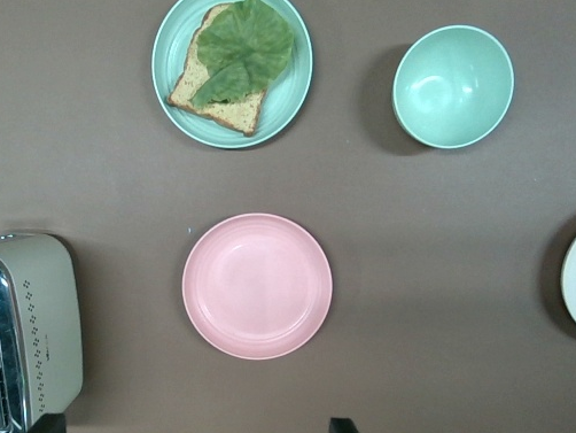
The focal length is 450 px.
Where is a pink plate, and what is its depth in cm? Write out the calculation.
Pixel: (256, 286)
Edge pixels: (183, 287), (332, 287)
Apparent span = 332 − 183 = 149 px
True span ≈ 20.1 cm
Distance from the camera = focal length × true span ÷ apparent span = 450 × 20.1 ÷ 149 = 60.7 cm
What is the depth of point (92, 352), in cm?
64.8
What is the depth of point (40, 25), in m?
0.578
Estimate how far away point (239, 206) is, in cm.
60.1
